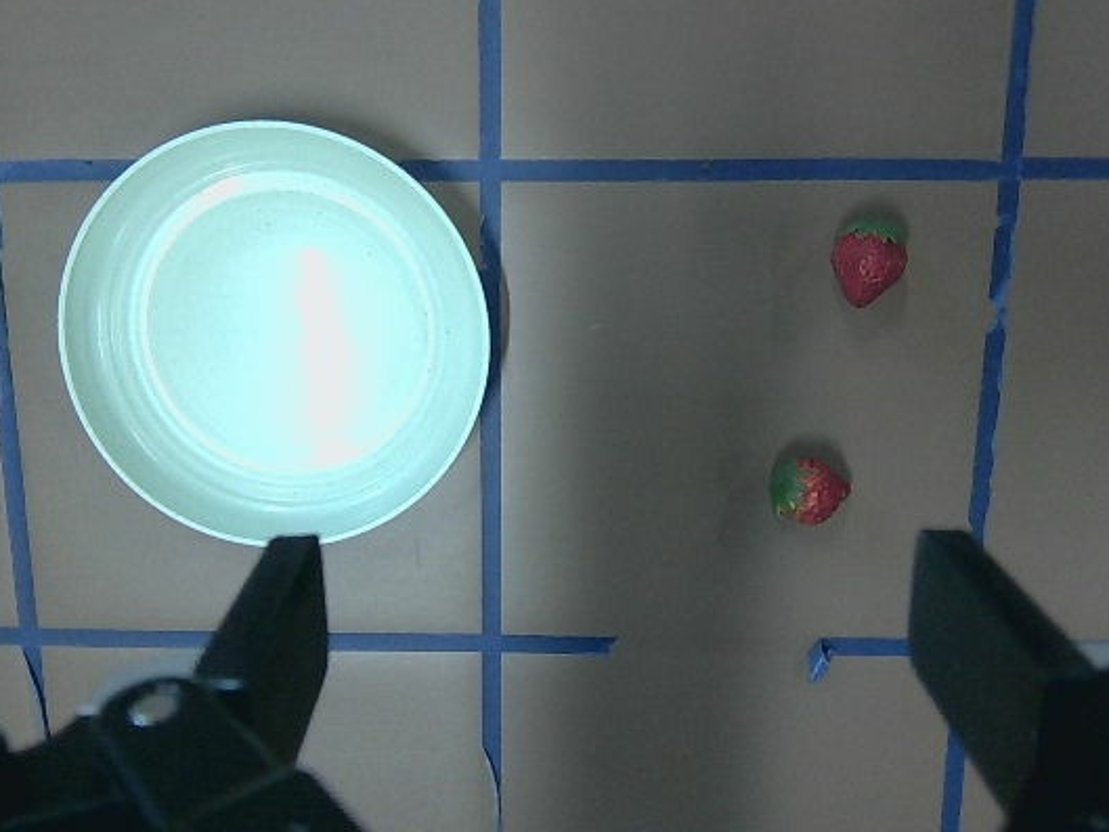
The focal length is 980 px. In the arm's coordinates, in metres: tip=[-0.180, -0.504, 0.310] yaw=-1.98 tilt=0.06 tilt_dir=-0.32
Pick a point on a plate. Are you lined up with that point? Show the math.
Plate: pixel (273, 338)
Spot straight below the gripper: (588, 310)
Gap right in the picture ≈ -0.150 m
Gap up in the picture ≈ -0.012 m
Picture right, in the arm's axes = (cos(yaw), sin(yaw)) = (cos(-1.98), sin(-1.98)) = (-0.398, -0.917)
Picture up, in the arm's axes = (-sin(yaw), cos(yaw)) = (0.917, -0.398)
Move = gap right × picture right + gap up × picture up = -0.150 × (-0.398, -0.917) + (-0.012) × (0.917, -0.398) = (0.049, 0.142) m
Target = tip + move = (-0.180, -0.504) + (0.049, 0.142) = (-0.131, -0.362) m
Distance to move = √(0.049² + 0.142²) = 0.150 m
Lined up (within 0.02 m)? 0.150 ≥ 0.02, so no
